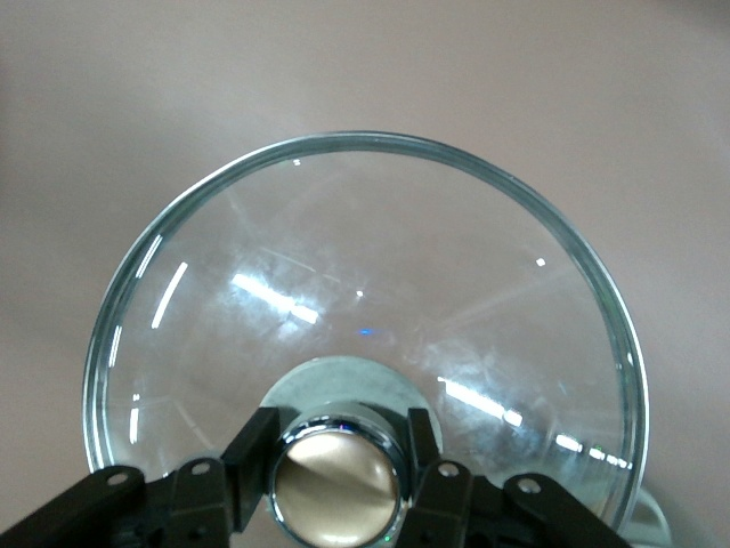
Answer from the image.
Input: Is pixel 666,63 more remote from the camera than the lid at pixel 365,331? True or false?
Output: true
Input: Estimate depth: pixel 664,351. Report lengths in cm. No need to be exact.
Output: 40
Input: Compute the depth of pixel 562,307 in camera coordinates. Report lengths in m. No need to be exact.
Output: 0.33
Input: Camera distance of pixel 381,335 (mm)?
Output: 218
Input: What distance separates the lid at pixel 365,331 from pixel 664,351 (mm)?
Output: 327
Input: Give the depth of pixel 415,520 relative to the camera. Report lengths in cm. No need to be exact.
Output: 9
